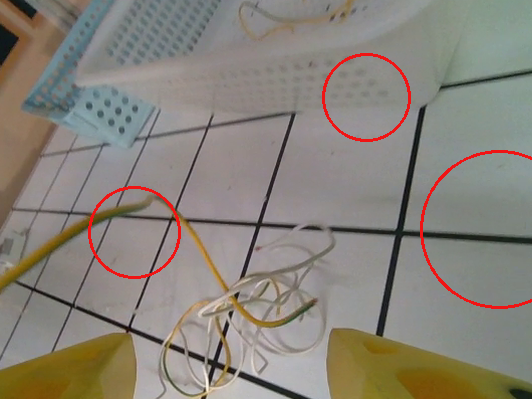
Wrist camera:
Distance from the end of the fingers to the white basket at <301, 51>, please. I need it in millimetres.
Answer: 143 mm
